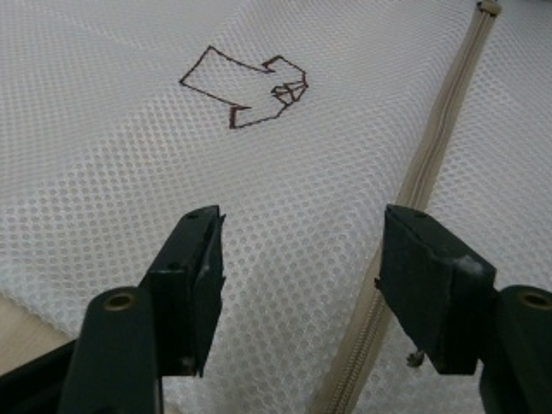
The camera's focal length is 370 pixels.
### Where along the depth axis is the spot at (x=204, y=295), counting from the camera, in cm? No need to be exact. Reply in plain English.
The depth is 8 centimetres.

### What's the distance from my viewpoint to the spot at (x=306, y=128), in cm? No need to be exact. Reply in plain English.
It's roughly 20 centimetres from the lens.

### How far is it from the spot at (x=100, y=140) over to the spot at (x=195, y=118), in cm? No need to be exact. Reply in plain English.
It comes to 5 centimetres.

### How far does the spot at (x=145, y=23) lie from the point of view of this shot, in cm? No need to be exact. Reply in plain English.
24 centimetres from the camera.

### What's the distance to the spot at (x=135, y=197) from the camera position, in cm? No need to be exact. Reply in plain English.
I'd say 18 centimetres.

